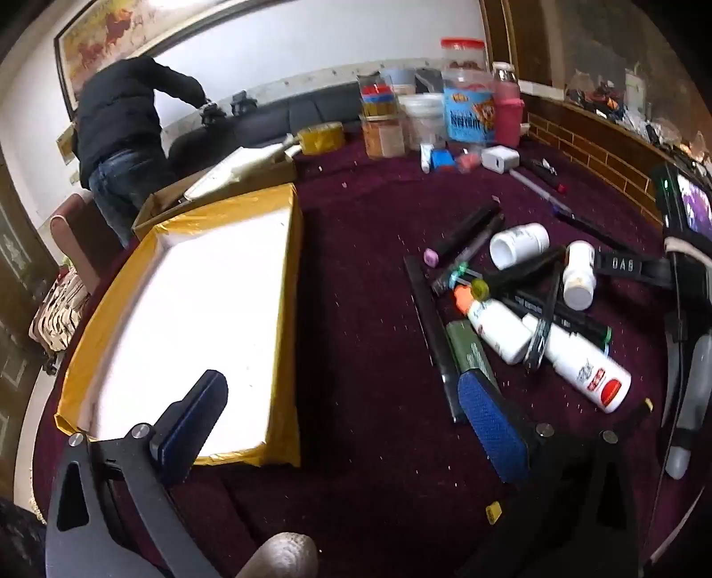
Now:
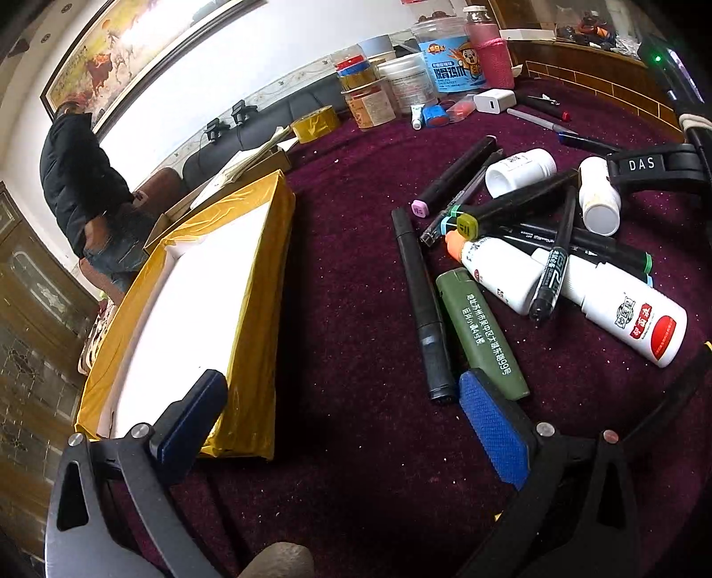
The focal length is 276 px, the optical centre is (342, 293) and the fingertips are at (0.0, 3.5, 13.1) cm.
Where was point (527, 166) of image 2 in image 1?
[528, 241]
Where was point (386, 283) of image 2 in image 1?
[399, 321]
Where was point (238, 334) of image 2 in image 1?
[277, 352]
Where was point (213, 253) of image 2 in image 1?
[213, 252]
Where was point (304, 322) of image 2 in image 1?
[319, 344]
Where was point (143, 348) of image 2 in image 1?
[130, 338]
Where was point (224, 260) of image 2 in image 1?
[226, 265]
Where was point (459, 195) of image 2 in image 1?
[465, 252]
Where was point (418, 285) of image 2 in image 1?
[435, 331]
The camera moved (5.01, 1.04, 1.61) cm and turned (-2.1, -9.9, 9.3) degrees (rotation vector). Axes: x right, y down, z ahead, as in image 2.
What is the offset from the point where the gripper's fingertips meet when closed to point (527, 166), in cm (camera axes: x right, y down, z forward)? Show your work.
In image 1: (528, 241)
Lens distortion: significant, but it mostly cancels in the depth
Without the rotation = (528, 241) rotated by (2.1, 9.9, -9.3) degrees = (595, 184)
Disparity in x = 595 - 527 = 68 px
Pixels from centre = 595 - 342 = 253 px
Depth = (focal length * move right - pixels from centre * move ahead) / disparity = (276 * 5.01 - 253 * 1.61) / 68 = (1382.76 - 407.33) / 68 = 975.43 / 68 = 14.3 cm
Right of the camera: about 12.7 cm
Down from the camera: about -8.7 cm
Offset = (right, down, depth) - fingertips = (12.7, -8.7, 14.3) - (0.0, 3.5, 13.1) = (12.7, -12.2, 1.2) cm
Between the fingers? no
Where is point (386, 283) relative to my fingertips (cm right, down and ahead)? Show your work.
In image 1: (399, 321)
Lens distortion: small
Without the rotation = (399, 321) rotated by (2.1, 9.9, -9.3) degrees = (454, 298)
Disparity in x = 454 - 386 = 68 px
Pixels from centre = 454 - 342 = 112 px
Depth = (focal length * move right - pixels from centre * move ahead) / disparity = (276 * 5.01 - 112 * 1.61) / 68 = (1382.76 - 180.32) / 68 = 1202.44 / 68 = 17.7 cm
Right of the camera = (x - centre x) * depth / focal length = (386 - 342) * 17.7 / 276 = 2.8 cm
Down from the camera = (y - centre y) * depth / focal length = (283 - 293) * 17.7 / 276 = -0.6 cm
Offset = (right, down, depth) - fingertips = (2.8, -0.6, 17.7) - (0.0, 3.5, 13.1) = (2.8, -4.1, 4.6) cm
Between the fingers? no
